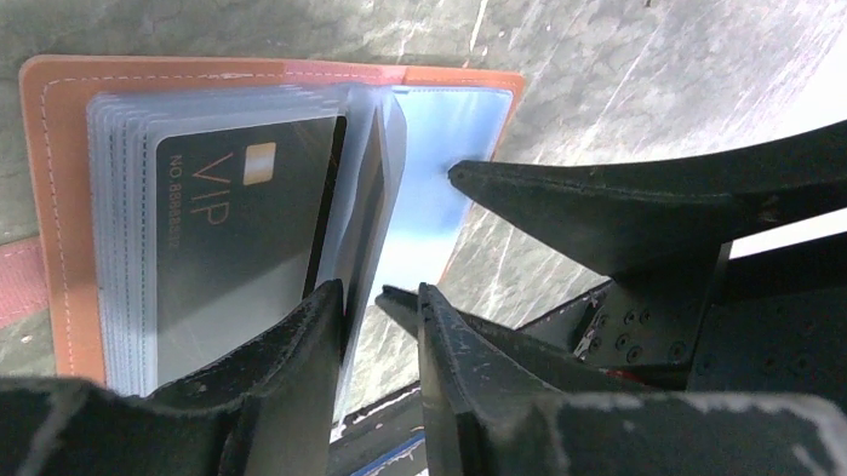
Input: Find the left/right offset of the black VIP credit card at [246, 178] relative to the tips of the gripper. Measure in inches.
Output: Should be 1.3 inches left.
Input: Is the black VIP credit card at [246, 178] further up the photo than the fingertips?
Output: Yes.
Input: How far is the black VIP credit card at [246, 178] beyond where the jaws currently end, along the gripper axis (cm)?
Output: Roughly 1.1 centimeters.
